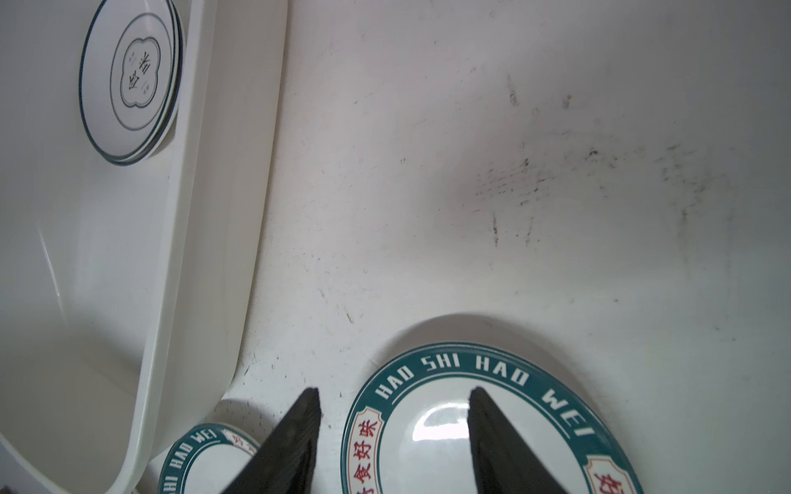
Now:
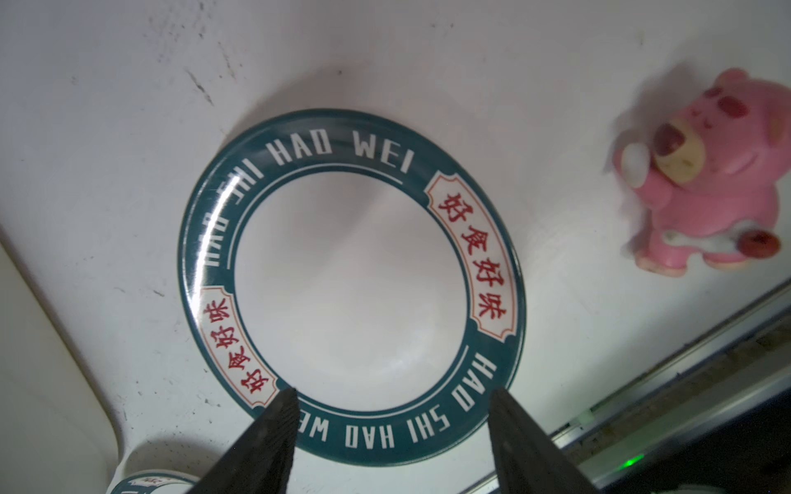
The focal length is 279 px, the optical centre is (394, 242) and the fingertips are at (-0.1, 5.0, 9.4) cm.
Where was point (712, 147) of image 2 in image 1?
out of view
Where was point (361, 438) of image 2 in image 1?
out of view
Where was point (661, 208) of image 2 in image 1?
out of view
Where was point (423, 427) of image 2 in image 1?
out of view
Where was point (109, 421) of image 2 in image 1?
[235, 368]
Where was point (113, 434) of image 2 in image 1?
[231, 379]
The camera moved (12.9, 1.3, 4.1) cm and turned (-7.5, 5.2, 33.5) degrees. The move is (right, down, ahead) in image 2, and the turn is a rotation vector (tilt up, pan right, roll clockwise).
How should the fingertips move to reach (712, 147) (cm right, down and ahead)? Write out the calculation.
Same point in image 1: out of view, so can't triangulate
Depth by eye ≈ 8.8 cm
Right of the camera ≈ 10.1 cm
Down from the camera ≈ -2.8 cm
Offset = (right, down, depth) - fingertips = (10.1, -2.8, 8.8) - (-0.1, 5.0, 9.4) = (10.2, -7.8, -0.6) cm
Between the fingers? no
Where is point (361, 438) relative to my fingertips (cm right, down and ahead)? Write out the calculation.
Same point in image 1: out of view, so can't triangulate
Depth by eye ≈ 16.7 cm
Right of the camera ≈ -2.0 cm
Down from the camera ≈ 11.0 cm
Offset = (right, down, depth) - fingertips = (-2.0, 11.0, 16.7) - (-0.1, 5.0, 9.4) = (-1.9, 6.0, 7.3) cm
Between the fingers? no
